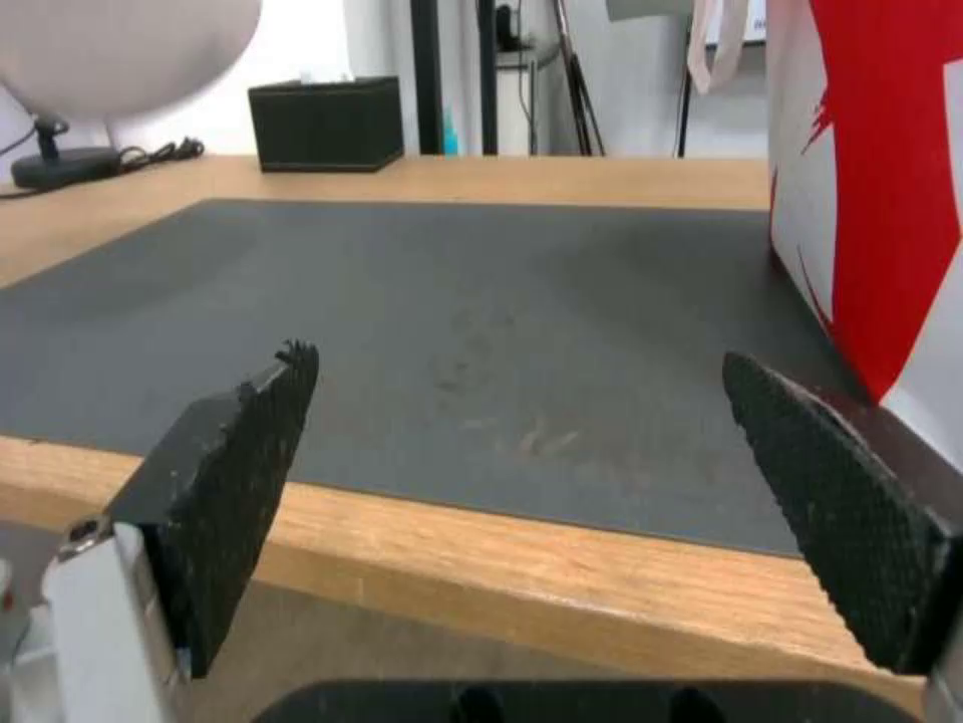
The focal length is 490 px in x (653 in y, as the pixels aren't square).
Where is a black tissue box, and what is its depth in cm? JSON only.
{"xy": [312, 127], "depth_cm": 73.7}
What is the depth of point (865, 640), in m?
0.081
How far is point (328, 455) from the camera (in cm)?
25.6
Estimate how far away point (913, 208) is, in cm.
19.9
